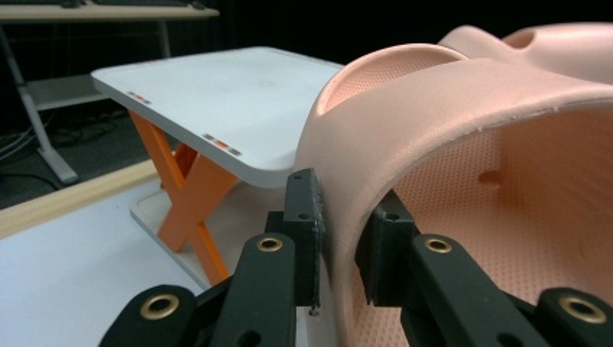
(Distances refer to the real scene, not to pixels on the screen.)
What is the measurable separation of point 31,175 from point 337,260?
199.9 centimetres

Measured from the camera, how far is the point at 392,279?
7.7 cm

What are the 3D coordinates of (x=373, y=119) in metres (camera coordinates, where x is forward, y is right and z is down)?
(0.094, 0.020, -0.016)

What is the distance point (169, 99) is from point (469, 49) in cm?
26.0

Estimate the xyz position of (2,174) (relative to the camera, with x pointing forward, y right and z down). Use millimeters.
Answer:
(1522, -1485, 2)

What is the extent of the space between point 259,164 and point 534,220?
0.477 feet

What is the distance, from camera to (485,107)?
3.02 inches

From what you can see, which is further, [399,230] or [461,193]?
[461,193]

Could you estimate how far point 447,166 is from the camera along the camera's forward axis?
6.71 inches

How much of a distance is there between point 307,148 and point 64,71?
213.5cm

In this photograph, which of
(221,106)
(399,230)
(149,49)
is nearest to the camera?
(399,230)

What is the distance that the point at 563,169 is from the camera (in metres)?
0.129

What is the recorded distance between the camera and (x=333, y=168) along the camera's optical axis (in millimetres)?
96

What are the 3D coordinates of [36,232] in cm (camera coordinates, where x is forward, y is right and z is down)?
(35.1, -30.4, 6.6)

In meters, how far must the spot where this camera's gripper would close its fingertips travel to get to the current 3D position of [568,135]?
0.092

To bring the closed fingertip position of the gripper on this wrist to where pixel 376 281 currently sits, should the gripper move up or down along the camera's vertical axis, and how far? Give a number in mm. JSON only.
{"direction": "down", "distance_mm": 19}

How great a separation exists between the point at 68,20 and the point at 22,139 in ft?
2.938

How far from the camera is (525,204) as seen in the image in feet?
0.518

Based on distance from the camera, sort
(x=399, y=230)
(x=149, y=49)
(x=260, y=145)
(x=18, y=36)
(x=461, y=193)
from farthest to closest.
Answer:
(x=149, y=49) → (x=18, y=36) → (x=260, y=145) → (x=461, y=193) → (x=399, y=230)

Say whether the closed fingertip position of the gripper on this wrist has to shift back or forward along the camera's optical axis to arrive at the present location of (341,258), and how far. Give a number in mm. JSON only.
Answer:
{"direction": "back", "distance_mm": 33}

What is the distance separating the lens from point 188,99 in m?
0.265

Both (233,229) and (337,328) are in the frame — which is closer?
(337,328)

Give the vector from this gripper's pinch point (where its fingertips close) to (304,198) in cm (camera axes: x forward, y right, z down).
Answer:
(-2.7, -1.0, -0.1)

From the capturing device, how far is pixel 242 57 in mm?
402

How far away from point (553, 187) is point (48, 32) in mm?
2146

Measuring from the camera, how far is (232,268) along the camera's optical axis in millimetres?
321

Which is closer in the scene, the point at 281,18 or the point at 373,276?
the point at 373,276
